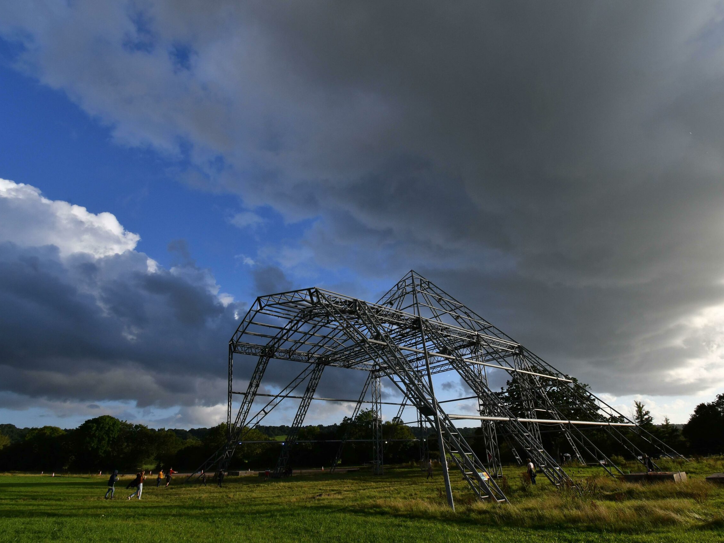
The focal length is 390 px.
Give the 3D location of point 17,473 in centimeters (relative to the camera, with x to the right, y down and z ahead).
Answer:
(-3663, 2185, 4328)

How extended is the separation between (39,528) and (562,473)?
651 inches

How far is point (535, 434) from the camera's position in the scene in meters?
22.8

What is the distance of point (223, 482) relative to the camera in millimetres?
24718

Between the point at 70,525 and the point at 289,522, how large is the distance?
5910 millimetres

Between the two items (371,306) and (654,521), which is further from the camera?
(371,306)

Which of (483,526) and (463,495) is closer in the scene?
(483,526)

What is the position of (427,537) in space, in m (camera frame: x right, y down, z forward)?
(1.50, 6.07, 8.77)

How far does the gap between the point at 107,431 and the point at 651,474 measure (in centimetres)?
6176

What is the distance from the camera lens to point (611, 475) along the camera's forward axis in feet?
59.8

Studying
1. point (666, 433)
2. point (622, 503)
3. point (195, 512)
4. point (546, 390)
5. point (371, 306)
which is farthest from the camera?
point (666, 433)

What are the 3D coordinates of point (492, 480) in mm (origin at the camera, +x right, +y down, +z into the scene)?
(4421, 7123, 12956)

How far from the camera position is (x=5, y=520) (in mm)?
11576

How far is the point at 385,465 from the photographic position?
126ft

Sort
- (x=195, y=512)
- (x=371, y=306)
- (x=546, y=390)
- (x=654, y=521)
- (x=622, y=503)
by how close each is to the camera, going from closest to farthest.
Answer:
(x=654, y=521) < (x=622, y=503) < (x=195, y=512) < (x=371, y=306) < (x=546, y=390)

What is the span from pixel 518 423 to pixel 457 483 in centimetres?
455

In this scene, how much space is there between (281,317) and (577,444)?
29960 mm

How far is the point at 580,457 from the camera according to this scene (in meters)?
24.5

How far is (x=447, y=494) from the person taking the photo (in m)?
12.0

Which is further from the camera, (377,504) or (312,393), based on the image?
(312,393)

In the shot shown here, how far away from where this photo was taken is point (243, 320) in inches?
937

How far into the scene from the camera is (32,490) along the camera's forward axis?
20.7 meters

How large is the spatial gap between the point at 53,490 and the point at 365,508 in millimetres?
18576
